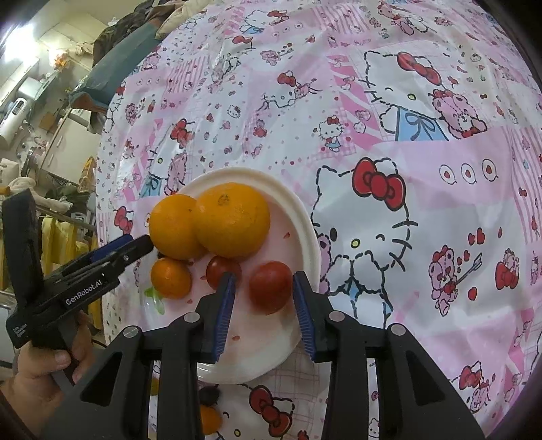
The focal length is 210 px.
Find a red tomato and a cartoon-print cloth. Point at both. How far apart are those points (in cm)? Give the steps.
Red tomato: at (219, 265), depth: about 16.8 cm
Cartoon-print cloth: at (399, 116), depth: about 13.4 cm
Offset across the image: about 19.9 cm
Depth offset = 16.8 - 13.4 = 3.4 cm
Total distance = sqrt(offset across the image^2 + depth offset^2) = sqrt(19.9^2 + 3.4^2) = 20.2 cm
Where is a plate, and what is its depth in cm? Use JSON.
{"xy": [260, 341], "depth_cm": 14.9}
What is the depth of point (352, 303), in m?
0.126
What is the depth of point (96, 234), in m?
1.167
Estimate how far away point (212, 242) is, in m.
0.155
